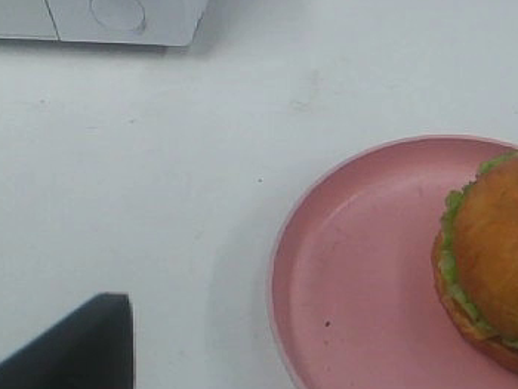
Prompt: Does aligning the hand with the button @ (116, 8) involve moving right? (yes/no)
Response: no

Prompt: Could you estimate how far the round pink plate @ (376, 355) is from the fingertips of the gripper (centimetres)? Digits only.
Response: 25.8

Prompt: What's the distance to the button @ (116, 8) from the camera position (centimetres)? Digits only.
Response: 49.7

